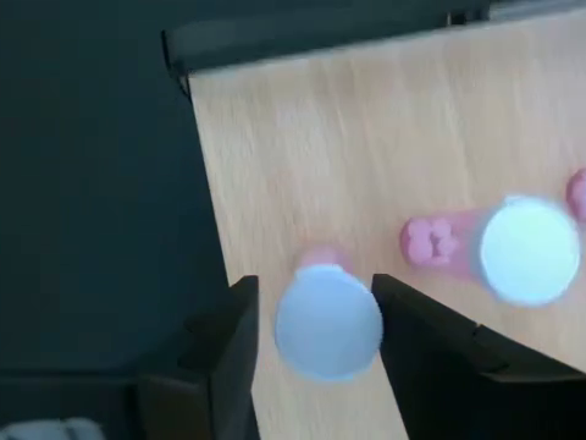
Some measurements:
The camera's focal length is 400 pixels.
The distance between the lens and the shelf at pixel (299,147) is 160mm.
Relative to the camera, the point at (270,312) sits at a depth of 159mm.
Relative to the camera, the point at (412,243) sits at a depth of 160mm.
The segment joining the shelf at pixel (299,147) and the white-capped pink bottle at pixel (330,320) has a length of 89mm.
